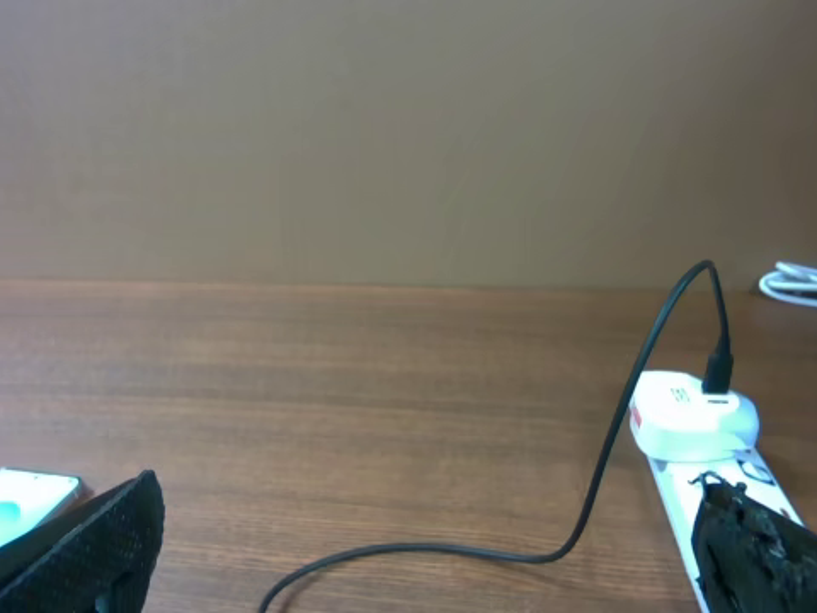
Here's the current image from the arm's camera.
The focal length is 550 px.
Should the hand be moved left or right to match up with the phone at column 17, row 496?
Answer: left
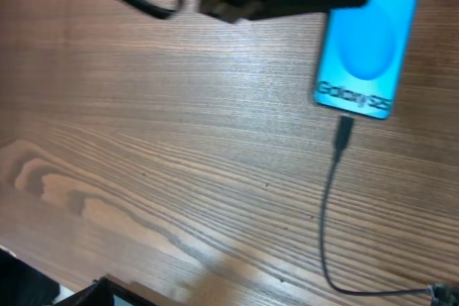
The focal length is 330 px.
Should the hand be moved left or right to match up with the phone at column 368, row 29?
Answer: right
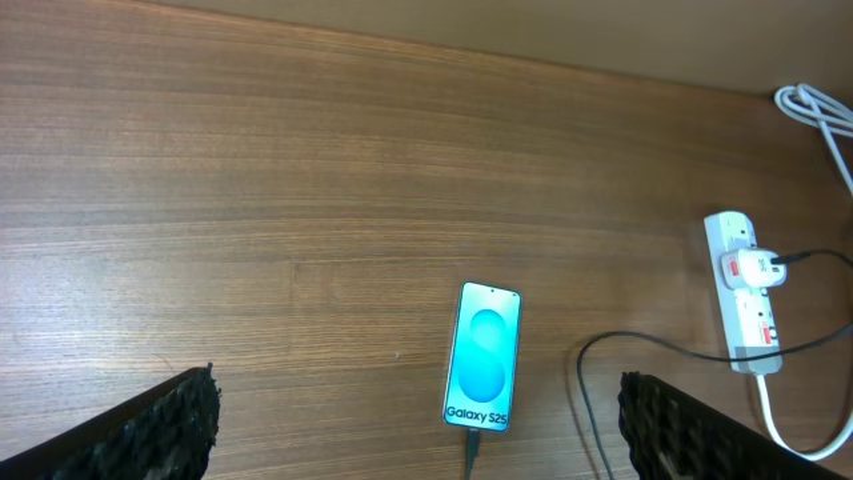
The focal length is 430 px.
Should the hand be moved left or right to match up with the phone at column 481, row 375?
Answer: right
